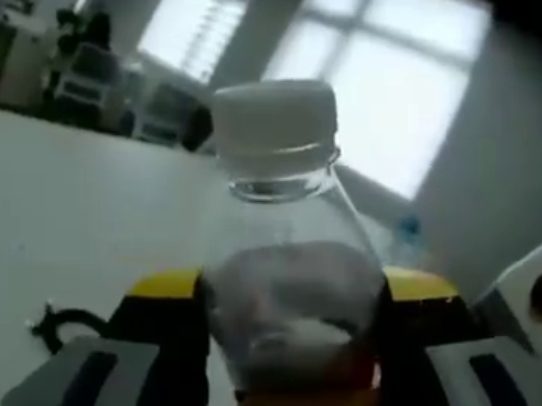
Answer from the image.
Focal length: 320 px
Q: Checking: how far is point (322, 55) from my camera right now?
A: 8.7 ft.
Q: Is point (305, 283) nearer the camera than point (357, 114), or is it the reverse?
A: Point (305, 283).
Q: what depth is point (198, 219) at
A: 2.9 ft.
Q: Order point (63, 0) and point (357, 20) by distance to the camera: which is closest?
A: Point (357, 20).
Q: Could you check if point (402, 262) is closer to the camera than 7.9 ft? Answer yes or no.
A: Yes.
